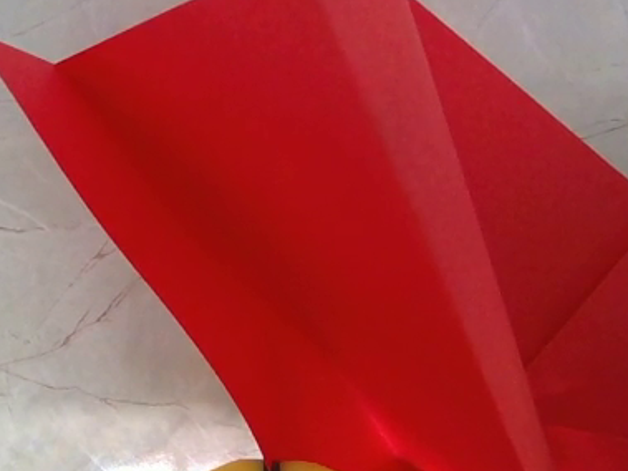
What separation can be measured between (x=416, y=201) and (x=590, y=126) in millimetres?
48

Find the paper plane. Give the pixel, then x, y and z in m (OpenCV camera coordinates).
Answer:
[310,234], at (-0.001, 0.000, 0.108)

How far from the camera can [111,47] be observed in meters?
0.109

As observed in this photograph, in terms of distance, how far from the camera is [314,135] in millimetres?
100

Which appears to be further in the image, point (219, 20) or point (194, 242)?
point (194, 242)

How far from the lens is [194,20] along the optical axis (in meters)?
0.100

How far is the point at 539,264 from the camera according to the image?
127 mm

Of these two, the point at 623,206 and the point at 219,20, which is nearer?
the point at 219,20

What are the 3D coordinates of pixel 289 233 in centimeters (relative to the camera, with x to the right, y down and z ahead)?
(-0.4, 0.0, 11.0)

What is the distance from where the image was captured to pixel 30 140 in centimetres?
11.8

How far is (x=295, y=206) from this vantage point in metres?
0.107

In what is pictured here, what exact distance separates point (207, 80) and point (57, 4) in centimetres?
3.8

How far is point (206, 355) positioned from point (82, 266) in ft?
0.097

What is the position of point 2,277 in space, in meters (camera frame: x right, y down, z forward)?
(-0.060, 0.008, 0.121)

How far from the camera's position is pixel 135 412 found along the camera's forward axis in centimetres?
12.6

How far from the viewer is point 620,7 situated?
0.125m

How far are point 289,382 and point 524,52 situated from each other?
0.075 m
